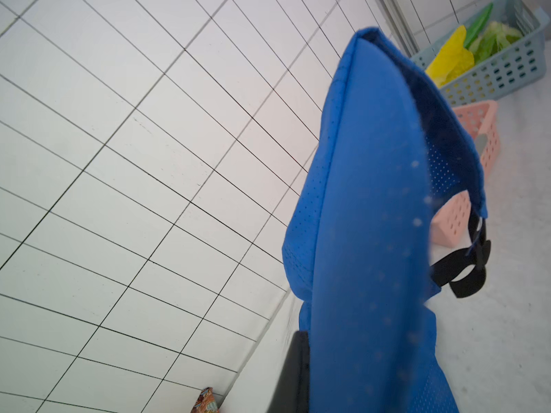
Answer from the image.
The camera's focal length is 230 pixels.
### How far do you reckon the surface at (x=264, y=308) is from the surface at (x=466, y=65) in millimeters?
615 mm

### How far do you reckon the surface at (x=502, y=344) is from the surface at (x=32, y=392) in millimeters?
638 mm

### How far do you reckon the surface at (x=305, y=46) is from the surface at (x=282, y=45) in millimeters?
60 mm

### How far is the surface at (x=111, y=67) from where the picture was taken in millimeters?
395 mm

